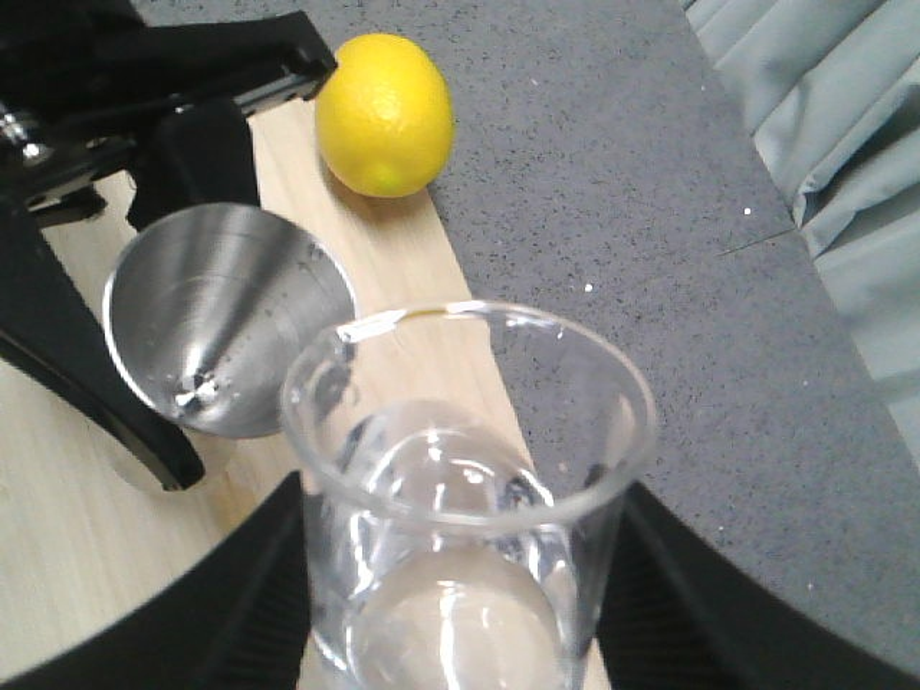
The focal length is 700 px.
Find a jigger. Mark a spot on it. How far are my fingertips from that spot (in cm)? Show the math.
Where the fingertips would meet: pixel (469, 521), depth ≈ 11.7 cm
Jigger: pixel (216, 298), depth ≈ 14.3 cm
Ahead = object depth − fingertip depth = 14.3 − 11.7 = 2.6 cm
Right of the fingertips ≈ -5.1 cm
Down from the fingertips ≈ -3.8 cm
Straight-line distance = √(ahead² + right² + down²) = √(2.6² + (-5.1)² + (-3.8)²) = 6.9 cm
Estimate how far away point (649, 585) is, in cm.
8.8
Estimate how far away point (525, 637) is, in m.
0.122
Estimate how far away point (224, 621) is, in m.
0.073
